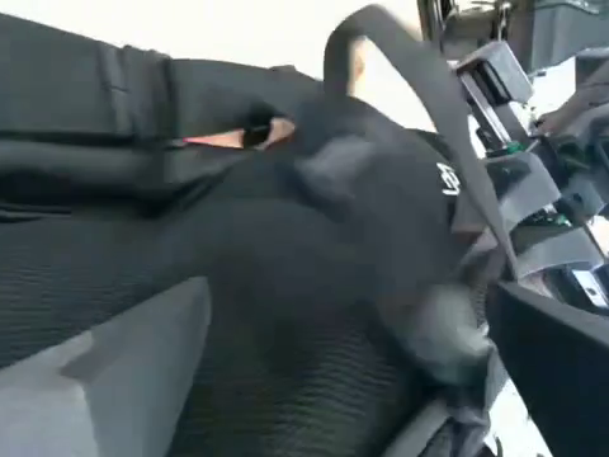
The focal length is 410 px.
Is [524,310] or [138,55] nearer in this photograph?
[524,310]

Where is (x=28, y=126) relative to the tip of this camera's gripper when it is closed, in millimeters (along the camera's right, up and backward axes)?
(-121, 59, -53)

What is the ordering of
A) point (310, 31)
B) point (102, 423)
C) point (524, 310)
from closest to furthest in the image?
1. point (102, 423)
2. point (524, 310)
3. point (310, 31)

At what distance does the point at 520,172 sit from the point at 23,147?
22.0 centimetres

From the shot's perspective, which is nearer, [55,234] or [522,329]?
[522,329]

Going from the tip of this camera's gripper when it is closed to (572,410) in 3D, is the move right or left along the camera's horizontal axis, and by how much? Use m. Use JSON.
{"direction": "right", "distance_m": 0.038}

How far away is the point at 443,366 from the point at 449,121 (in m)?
0.08

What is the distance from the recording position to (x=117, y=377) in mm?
64

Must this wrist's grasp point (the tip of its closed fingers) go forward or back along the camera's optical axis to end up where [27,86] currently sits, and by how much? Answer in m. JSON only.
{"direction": "forward", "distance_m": 0.051}

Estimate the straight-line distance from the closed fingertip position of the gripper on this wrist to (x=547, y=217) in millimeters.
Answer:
156

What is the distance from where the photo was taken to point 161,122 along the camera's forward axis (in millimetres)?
211

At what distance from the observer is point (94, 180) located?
18.1cm

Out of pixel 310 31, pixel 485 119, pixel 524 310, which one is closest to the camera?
pixel 524 310

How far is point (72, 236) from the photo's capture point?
153 millimetres

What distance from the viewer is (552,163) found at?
20.3cm

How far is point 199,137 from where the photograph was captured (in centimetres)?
22.5

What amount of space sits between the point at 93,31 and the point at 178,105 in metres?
0.06

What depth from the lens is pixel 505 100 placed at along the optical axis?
206 mm

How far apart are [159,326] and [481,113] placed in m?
0.20

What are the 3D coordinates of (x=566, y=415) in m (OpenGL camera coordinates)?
(0.050, -0.036, -0.077)

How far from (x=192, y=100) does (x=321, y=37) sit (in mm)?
183

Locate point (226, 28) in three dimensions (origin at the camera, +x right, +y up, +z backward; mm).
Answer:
(-52, 133, -274)

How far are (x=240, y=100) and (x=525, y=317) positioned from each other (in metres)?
0.19

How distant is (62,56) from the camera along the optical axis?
168 mm

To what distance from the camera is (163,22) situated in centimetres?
23.7

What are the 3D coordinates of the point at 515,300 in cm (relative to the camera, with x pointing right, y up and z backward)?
(4.8, -1.6, -9.1)

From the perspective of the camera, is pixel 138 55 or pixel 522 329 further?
pixel 138 55
